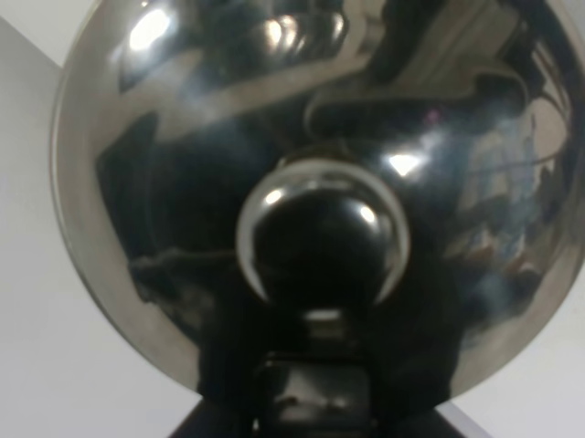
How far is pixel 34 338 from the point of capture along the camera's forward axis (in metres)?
0.51

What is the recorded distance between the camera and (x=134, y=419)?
51.8cm

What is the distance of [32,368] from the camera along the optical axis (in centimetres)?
50.8

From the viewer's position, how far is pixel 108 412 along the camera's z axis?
1.695ft

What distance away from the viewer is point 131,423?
20.34 inches

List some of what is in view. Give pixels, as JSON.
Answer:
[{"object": "lid knob", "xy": [321, 243]}, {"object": "stainless steel teapot", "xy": [311, 183]}]

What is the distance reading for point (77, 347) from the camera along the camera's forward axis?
1.703 ft
